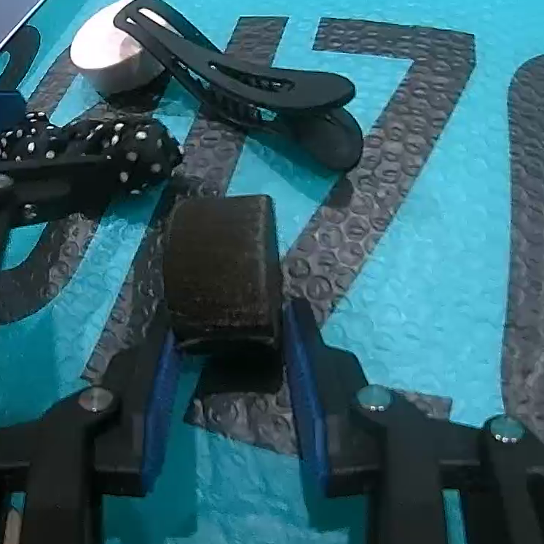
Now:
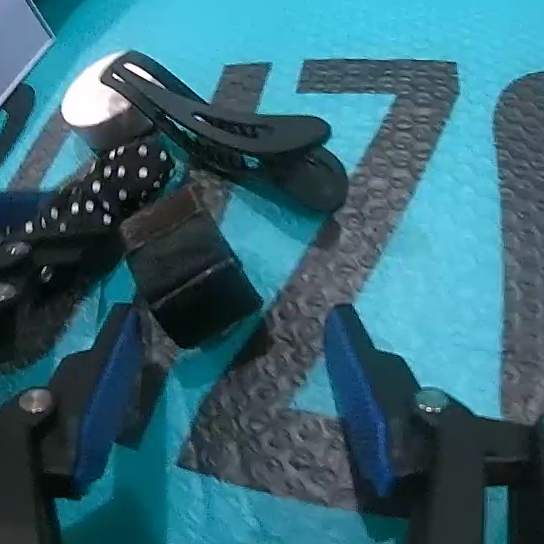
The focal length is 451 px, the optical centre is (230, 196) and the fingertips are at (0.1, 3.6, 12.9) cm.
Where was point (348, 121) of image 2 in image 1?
[365, 82]
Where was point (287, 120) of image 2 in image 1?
[309, 76]
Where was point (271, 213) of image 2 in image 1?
[284, 168]
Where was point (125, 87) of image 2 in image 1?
[139, 31]
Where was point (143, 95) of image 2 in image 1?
[157, 40]
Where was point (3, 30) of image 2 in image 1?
out of view
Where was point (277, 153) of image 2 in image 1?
[296, 109]
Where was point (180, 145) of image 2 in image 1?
[193, 93]
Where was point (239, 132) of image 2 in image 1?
[256, 84]
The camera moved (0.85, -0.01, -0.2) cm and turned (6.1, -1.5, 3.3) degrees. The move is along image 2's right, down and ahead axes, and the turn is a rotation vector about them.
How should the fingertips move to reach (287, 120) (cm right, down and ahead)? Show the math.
In image 1: (309, 76)
Lens distortion: small
Without the rotation = (309, 76) rotated by (-6.1, 1.5, -3.3) degrees = (314, 121)
Shift in x = 314 − 287 = 27 px
Pixels from centre = 314 − 230 = 84 px
Depth = (focal length × move right − pixels from centre × move ahead) ÷ shift = (451 × 0.85 − 84 × (-0.2)) ÷ 27 = (383.35 − (-16.8)) ÷ 27 = 400.15 ÷ 27 = 14.8 cm
Right of the camera = (x − centre x) × depth ÷ focal length = (287 − 230) × 14.8 ÷ 451 = 1.9 cm
Down from the camera = (y − centre y) × depth ÷ focal length = (120 − 196) × 14.8 ÷ 451 = -2.5 cm
Offset = (right, down, depth) − fingertips = (1.9, -2.5, 14.8) − (0.1, 3.6, 12.9) = (1.8, -6.1, 1.9) cm
Would closing now pinch that exact spot? no
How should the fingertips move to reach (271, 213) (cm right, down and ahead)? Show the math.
In image 1: (284, 168)
Lens distortion: small
Without the rotation = (284, 168) rotated by (-6.1, 1.5, -3.3) degrees = (296, 213)
Shift in x = 296 − 271 = 25 px
Pixels from centre = 296 − 230 = 66 px
Depth = (focal length × move right − pixels from centre × move ahead) ÷ shift = (451 × 0.85 − 66 × (-0.2)) ÷ 25 = (383.35 − (-13.2)) ÷ 25 = 396.55 ÷ 25 = 15.9 cm
Right of the camera = (x − centre x) × depth ÷ focal length = (271 − 230) × 15.9 ÷ 451 = 1.4 cm
Down from the camera = (y − centre y) × depth ÷ focal length = (213 − 196) × 15.9 ÷ 451 = 0.6 cm
Offset = (right, down, depth) − fingertips = (1.4, 0.6, 15.9) − (0.1, 3.6, 12.9) = (1.3, -3.0, 3.0) cm
Would closing now pinch that exact spot? no
